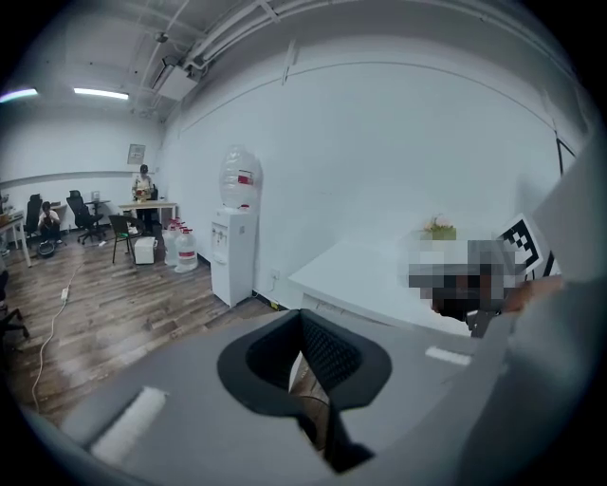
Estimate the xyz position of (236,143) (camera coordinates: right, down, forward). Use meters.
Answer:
(-0.659, -0.990, 1.204)

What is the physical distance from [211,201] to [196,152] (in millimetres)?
937

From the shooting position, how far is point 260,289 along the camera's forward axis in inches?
52.10

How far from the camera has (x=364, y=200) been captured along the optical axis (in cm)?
80.7

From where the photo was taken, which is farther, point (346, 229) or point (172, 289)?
point (172, 289)

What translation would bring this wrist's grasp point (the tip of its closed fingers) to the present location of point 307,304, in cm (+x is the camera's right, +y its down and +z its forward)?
(0.9, 13.2, 29.2)

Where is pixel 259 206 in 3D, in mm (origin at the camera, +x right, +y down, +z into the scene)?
(-363, -301, 1171)

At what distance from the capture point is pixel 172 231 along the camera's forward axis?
1.46 m

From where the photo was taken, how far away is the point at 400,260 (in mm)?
754

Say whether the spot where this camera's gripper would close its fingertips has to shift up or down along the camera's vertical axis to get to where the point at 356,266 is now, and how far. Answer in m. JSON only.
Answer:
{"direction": "down", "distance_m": 0.047}

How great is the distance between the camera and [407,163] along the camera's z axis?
658 millimetres

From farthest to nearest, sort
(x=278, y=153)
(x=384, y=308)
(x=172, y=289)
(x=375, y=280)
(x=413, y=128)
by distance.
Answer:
1. (x=172, y=289)
2. (x=278, y=153)
3. (x=413, y=128)
4. (x=375, y=280)
5. (x=384, y=308)

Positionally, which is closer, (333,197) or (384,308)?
(384,308)

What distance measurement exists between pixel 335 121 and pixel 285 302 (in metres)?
1.46

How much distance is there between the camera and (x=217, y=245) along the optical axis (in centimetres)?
108.6

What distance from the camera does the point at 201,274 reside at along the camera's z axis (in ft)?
4.97

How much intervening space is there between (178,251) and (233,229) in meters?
1.09

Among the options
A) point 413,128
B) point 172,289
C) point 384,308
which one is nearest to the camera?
point 384,308

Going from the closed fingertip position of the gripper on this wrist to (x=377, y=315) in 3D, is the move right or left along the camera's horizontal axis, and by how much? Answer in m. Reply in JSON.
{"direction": "right", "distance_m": 0.173}

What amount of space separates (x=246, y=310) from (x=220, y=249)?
59.4 cm

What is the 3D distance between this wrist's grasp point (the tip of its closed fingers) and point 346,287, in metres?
0.32

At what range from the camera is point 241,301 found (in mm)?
1268

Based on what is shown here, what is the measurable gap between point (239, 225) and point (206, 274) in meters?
1.01

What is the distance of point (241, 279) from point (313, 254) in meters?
0.69

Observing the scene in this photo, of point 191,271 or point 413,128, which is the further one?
point 191,271

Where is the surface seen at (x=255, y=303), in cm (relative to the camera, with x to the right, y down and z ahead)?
(-45.3, 60.1, 129.6)

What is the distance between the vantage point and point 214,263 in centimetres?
113.8
